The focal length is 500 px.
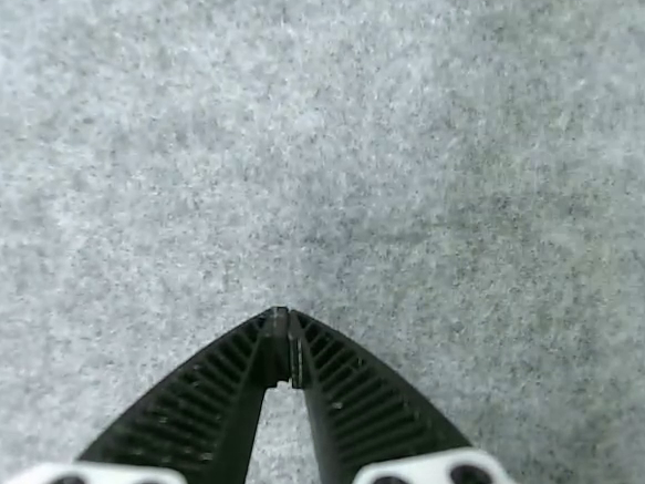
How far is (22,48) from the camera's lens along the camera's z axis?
0.141 metres

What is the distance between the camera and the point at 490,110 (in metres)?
0.152

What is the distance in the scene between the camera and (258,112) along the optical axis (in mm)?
146

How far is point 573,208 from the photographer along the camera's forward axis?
0.503 feet

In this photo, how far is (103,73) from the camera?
0.143m

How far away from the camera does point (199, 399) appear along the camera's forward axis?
0.305 feet

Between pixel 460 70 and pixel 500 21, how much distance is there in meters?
0.019

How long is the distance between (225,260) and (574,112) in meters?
0.113

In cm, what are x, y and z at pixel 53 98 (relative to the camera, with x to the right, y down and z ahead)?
(-7.7, -4.1, 14.2)

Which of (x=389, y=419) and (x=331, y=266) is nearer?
(x=389, y=419)

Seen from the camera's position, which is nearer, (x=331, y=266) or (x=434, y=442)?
(x=434, y=442)

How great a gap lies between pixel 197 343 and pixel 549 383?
104 millimetres

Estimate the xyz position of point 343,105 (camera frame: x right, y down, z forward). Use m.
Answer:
(0.006, -0.040, 0.148)

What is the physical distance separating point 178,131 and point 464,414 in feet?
0.385

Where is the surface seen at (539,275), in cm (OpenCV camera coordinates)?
(6.4, 1.0, 15.3)

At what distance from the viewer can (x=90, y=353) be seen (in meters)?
0.142

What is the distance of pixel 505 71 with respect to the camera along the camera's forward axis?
0.152 m

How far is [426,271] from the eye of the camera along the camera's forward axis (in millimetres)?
150

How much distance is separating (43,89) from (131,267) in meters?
0.057

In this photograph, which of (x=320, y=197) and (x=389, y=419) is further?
(x=320, y=197)

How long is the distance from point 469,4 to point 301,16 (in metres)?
0.050
